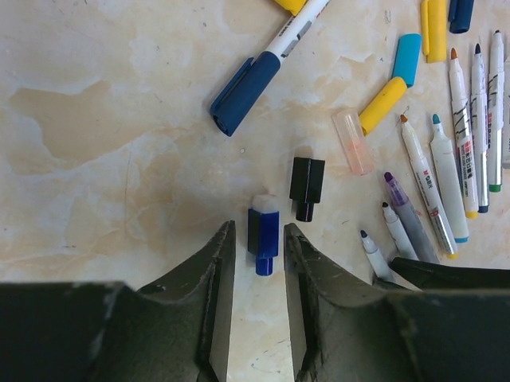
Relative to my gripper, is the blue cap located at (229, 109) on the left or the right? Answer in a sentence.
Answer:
The lateral correction needed for the blue cap located at (229, 109) is to the left.
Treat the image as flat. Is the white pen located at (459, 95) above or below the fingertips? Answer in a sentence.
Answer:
The white pen located at (459, 95) appears above the fingertips in the image.
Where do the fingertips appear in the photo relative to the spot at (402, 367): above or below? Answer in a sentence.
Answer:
The fingertips appear above the spot at (402, 367) in the photo.
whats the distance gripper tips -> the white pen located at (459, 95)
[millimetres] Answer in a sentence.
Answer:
From the fingertips, the distance to the white pen located at (459, 95) comes to 182 mm.
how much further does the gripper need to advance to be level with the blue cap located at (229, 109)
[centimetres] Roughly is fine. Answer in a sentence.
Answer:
Measured along the approach axis, the fingertips are short of the blue cap located at (229, 109) by 3 cm.
